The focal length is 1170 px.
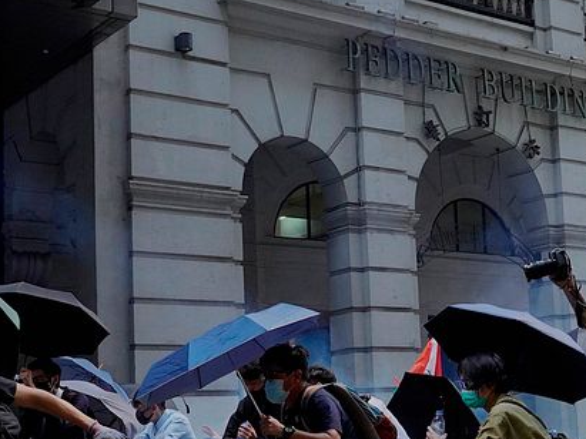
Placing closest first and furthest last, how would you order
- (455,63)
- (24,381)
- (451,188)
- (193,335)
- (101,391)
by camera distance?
(24,381) → (101,391) → (193,335) → (455,63) → (451,188)

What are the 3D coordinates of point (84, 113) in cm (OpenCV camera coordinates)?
(-267, -136, 1498)

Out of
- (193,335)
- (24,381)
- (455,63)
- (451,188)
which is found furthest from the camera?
(451,188)

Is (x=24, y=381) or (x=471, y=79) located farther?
(x=471, y=79)

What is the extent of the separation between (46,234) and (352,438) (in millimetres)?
10177

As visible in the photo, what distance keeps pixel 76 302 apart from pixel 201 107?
7.29 m

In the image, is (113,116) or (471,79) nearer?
(113,116)

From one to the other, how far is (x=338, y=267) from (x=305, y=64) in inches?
118

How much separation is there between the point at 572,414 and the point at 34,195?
30.7 feet

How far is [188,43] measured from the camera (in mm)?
15462

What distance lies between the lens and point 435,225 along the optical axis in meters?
23.9

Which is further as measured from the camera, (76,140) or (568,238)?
(568,238)

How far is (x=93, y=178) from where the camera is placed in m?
14.7

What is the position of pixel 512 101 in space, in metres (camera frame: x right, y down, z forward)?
(3.60, -1.92, 19.36)

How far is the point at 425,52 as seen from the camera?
18222 millimetres

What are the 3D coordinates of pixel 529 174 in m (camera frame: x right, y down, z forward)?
(3.97, -0.75, 19.76)

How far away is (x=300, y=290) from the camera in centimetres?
2133

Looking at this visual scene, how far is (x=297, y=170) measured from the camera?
2139cm

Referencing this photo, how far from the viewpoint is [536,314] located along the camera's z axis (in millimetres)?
20420

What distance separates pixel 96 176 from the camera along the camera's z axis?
14651 millimetres

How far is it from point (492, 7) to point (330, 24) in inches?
148

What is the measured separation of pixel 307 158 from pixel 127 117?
331cm

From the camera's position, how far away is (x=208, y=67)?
15.9 m
